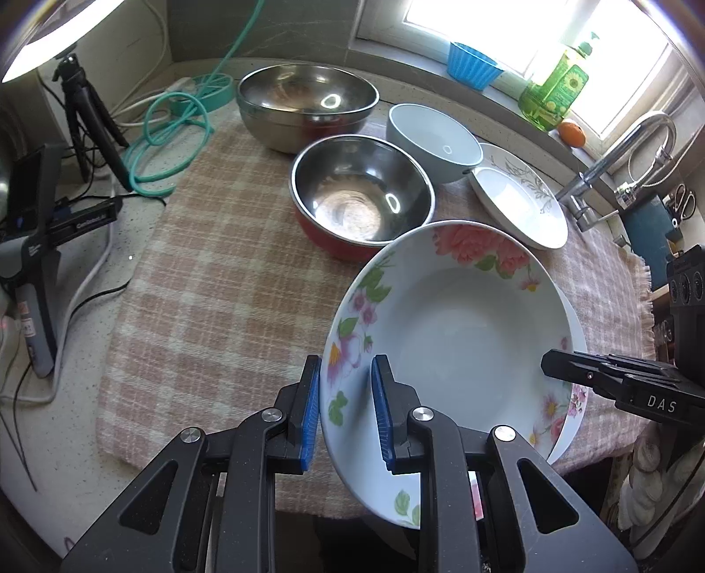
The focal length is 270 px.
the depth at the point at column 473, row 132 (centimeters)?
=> Approximately 42.0 centimeters
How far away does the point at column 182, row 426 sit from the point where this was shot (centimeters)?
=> Approximately 15.5 centimeters
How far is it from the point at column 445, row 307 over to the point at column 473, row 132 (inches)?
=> Approximately 17.9 inches
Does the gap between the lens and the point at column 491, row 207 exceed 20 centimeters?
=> Yes
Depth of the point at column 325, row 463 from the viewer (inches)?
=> Approximately 6.6 inches
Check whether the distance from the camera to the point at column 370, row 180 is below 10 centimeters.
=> No
